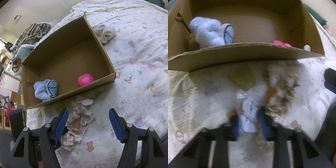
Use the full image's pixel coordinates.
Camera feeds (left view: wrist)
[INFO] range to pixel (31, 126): 27.4 cm
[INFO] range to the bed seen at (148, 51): 17.3 cm
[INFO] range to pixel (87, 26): 19.4 cm
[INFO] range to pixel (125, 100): 15.3 cm
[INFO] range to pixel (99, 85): 18.2 cm
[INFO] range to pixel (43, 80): 31.1 cm
